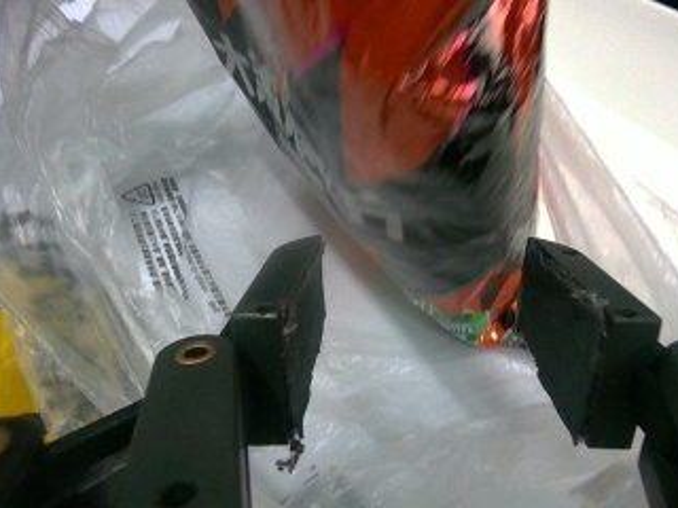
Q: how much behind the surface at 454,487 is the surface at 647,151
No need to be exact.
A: 147 mm
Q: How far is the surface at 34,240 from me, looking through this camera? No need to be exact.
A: 202 mm
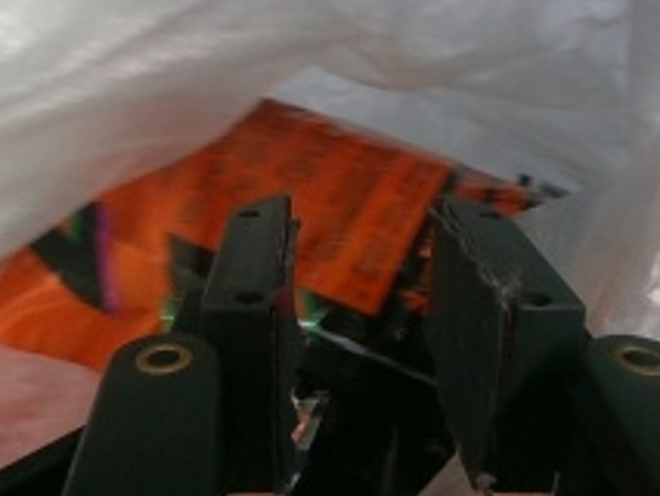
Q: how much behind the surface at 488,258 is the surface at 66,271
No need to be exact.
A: 69 mm
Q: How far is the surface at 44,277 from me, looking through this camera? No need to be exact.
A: 150 mm
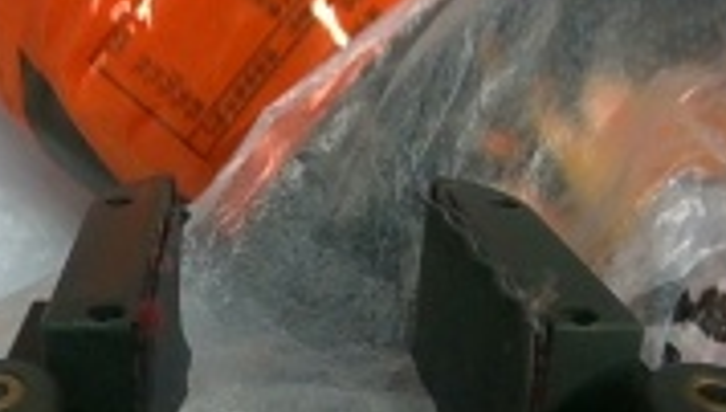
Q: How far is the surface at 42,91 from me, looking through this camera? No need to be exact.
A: 139 mm
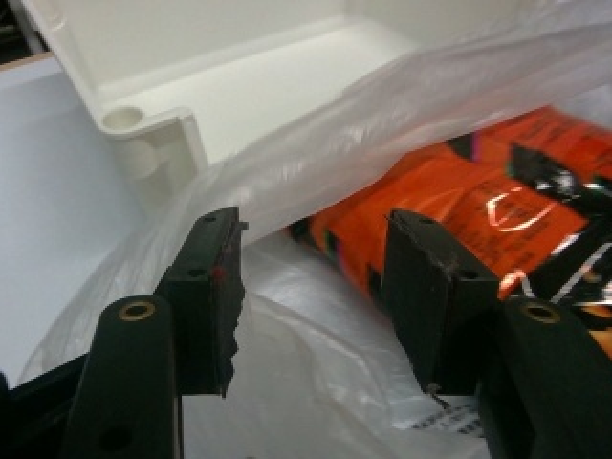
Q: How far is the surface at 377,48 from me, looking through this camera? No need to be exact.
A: 371 mm
